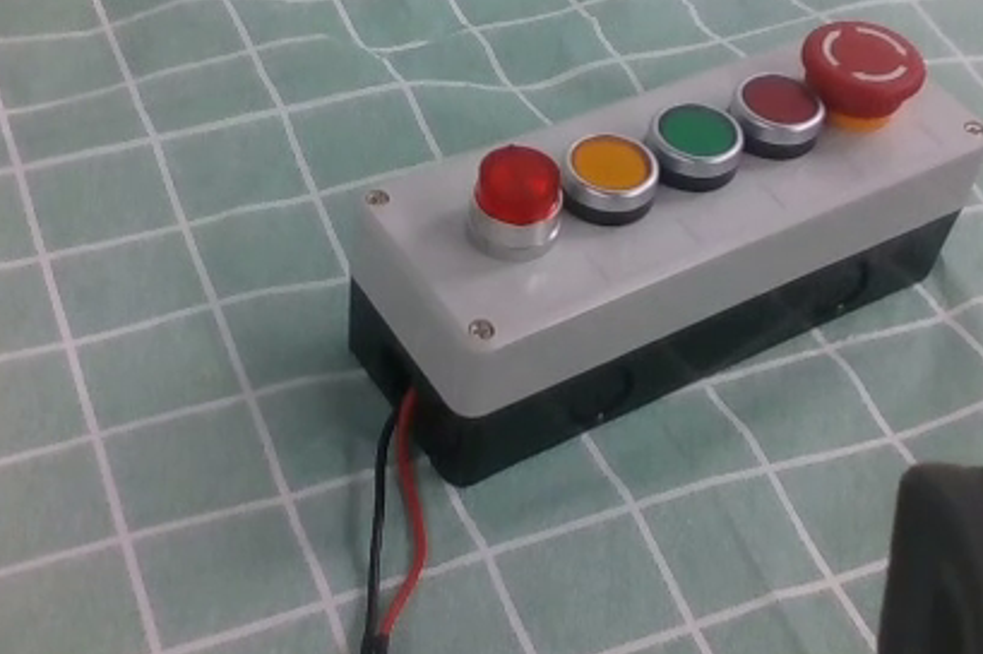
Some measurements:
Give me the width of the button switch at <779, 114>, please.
Approximately 1.1 inches.

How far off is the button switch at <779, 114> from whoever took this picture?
Approximately 17.7 inches.

